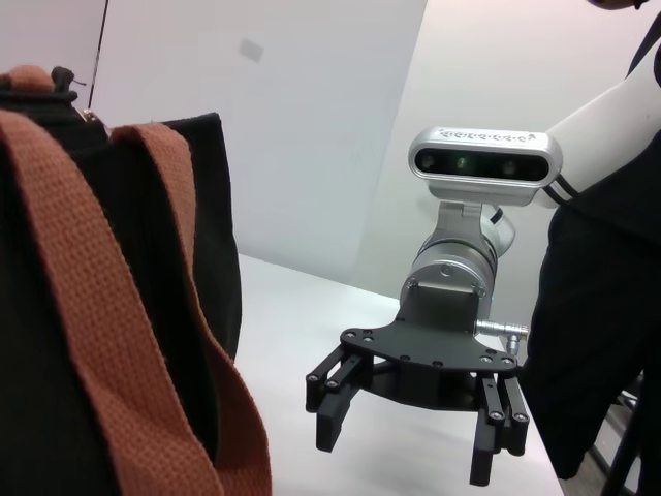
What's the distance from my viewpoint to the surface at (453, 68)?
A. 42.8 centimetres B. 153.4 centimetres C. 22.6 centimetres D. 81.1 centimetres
B
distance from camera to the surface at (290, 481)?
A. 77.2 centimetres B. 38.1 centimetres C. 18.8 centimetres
B
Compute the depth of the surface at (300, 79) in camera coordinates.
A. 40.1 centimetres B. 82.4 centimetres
B
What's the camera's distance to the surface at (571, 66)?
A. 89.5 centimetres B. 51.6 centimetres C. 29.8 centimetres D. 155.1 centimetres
D
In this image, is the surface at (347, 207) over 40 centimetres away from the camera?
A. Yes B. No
A
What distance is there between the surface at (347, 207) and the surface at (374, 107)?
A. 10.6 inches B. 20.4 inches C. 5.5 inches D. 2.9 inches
C
